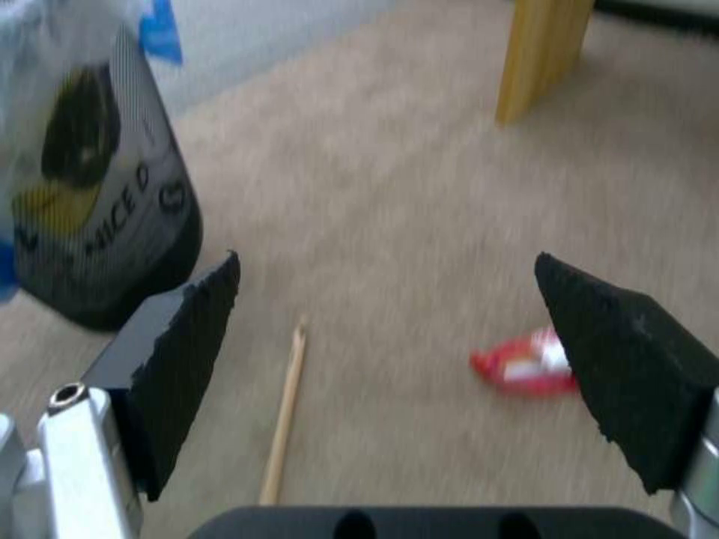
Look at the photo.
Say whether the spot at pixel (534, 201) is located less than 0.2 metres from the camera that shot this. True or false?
false
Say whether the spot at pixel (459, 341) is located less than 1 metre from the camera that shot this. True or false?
true
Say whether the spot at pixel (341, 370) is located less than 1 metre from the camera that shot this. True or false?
true
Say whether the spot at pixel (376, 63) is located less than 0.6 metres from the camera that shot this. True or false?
false
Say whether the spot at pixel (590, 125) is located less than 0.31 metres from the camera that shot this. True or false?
false
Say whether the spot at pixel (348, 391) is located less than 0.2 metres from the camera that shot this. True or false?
false
